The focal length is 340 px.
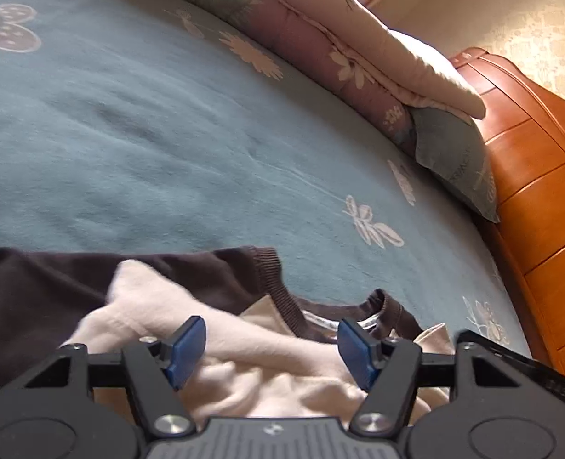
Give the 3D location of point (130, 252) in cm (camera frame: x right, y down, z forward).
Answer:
(-9.2, 1.3, 19.3)

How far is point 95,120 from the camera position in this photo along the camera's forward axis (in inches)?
9.26

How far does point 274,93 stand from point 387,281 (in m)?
0.343

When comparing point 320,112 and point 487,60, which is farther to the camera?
point 487,60

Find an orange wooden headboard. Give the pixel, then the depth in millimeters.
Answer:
(561, 208), 826 millimeters

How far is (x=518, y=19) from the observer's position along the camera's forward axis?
1.263m

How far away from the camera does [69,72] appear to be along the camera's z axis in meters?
0.244

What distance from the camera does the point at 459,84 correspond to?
860mm

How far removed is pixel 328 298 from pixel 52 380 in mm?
252

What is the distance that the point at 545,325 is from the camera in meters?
0.733

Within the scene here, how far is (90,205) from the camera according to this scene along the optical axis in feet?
0.626

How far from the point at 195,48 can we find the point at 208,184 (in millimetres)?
286

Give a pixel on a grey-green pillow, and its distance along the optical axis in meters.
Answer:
(455, 158), 0.843 meters

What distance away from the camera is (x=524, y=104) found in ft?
3.558

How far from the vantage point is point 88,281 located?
0.155 meters

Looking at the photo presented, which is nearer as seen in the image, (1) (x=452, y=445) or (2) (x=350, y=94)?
(1) (x=452, y=445)

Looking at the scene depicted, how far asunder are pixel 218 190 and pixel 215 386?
0.587 feet

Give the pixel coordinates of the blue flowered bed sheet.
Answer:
(92,116)

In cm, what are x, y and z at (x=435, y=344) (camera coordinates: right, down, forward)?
(16.3, 12.1, 32.4)

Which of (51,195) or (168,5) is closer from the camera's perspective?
(51,195)
